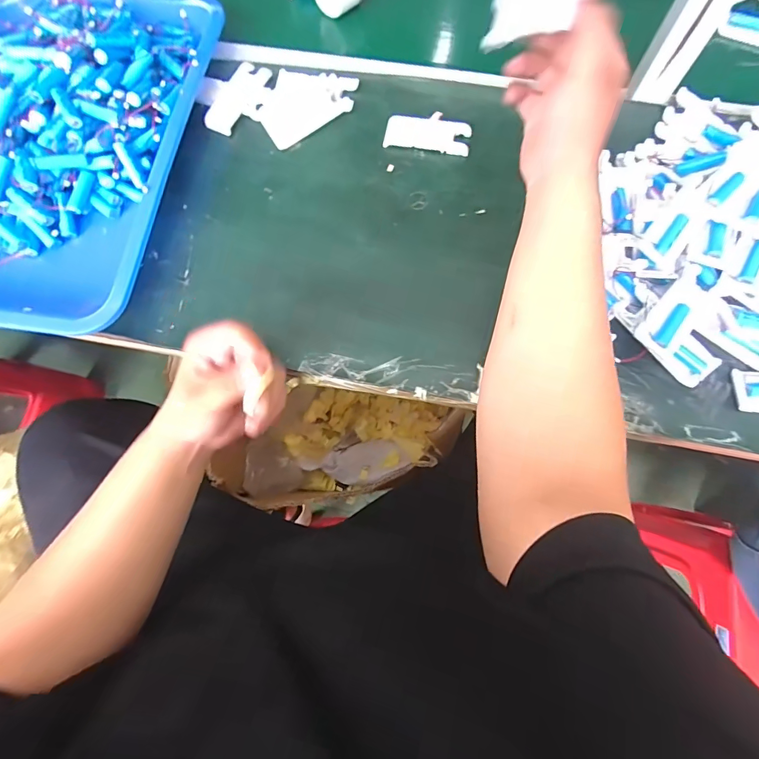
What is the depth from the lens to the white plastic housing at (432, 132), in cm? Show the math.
Edge pixels: (385, 127), (471, 137)
True size across the line of sight: about 10.7 cm
Size in the image = sqrt((471 - 385)^2 + (137 - 127)^2) = 87 px
Focal length: about 400 px
Distance = focal length * true size / size in the image = 400 * 10.7 / 87 = 49.2 cm
